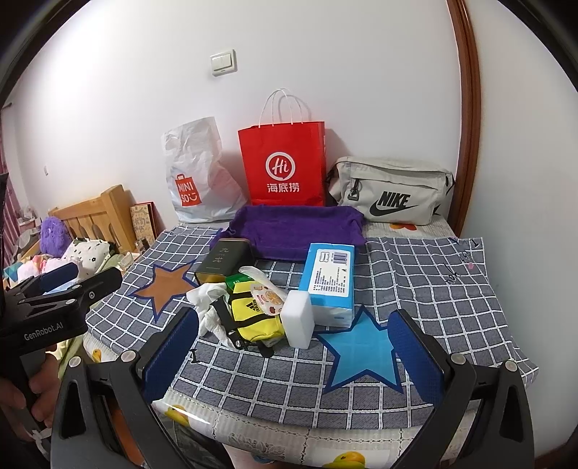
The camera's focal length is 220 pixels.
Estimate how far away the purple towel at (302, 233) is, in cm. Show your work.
True span ≈ 35.7 cm
Edges: (219, 232), (362, 234)
Span in pixels = √((362 - 219)² + (234 - 232)²) = 143 px
Distance = focal length × true span / span in pixels = 220 × 35.7 / 143 = 54.9 cm
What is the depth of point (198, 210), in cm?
63.7
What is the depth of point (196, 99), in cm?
60.7
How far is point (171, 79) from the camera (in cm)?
56.3
